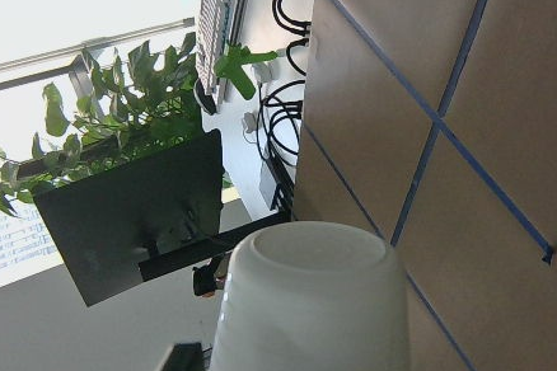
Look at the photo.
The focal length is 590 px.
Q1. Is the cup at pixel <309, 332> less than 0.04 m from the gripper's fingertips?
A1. Yes.

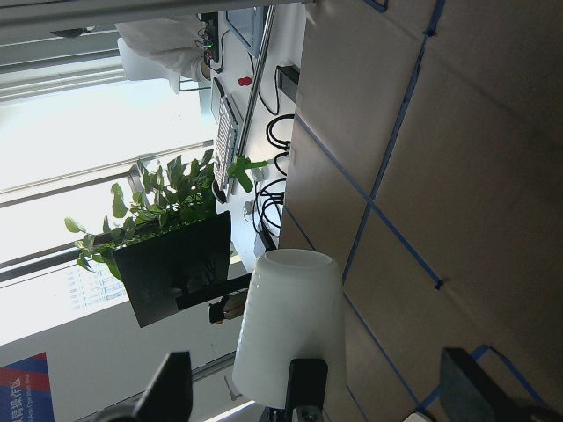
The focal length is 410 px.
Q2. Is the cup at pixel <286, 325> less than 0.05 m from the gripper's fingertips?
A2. No.

